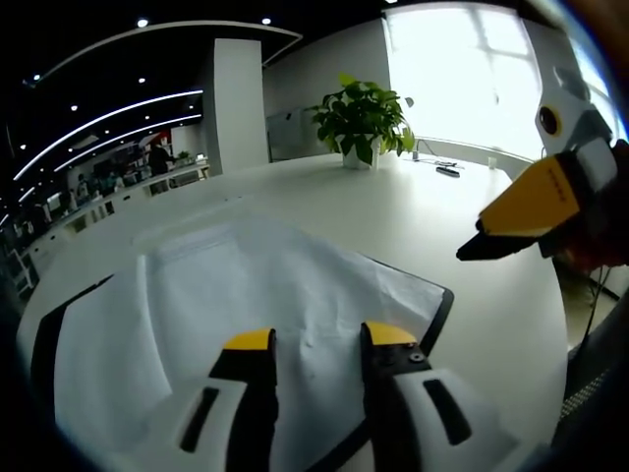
the pages seen at column 276, row 285/the surface at column 252, row 137 closer to camera: pages seen at column 276, row 285
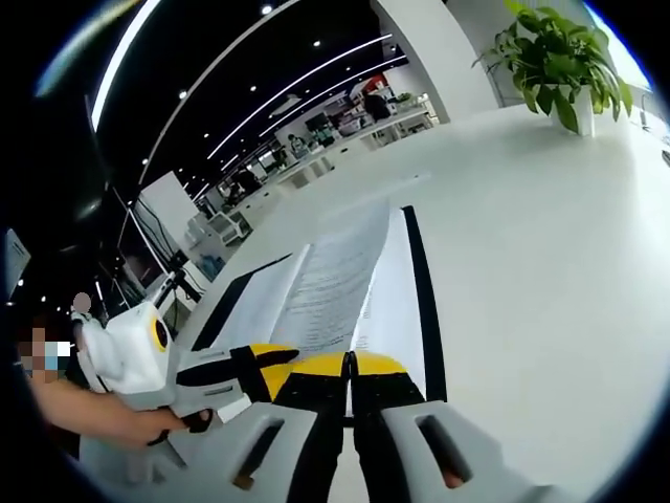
the surface at column 348, row 241/the surface at column 504, row 269 closer to camera: surface at column 504, row 269
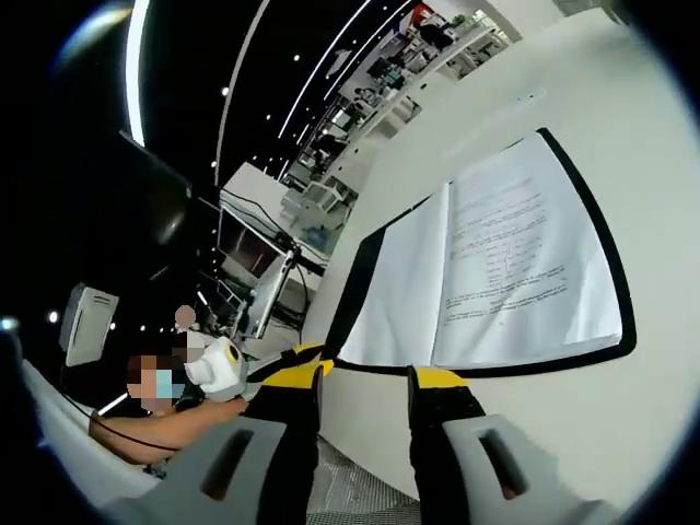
the surface at column 353, row 111/the folder seen at column 514, row 263 closer to camera: folder seen at column 514, row 263
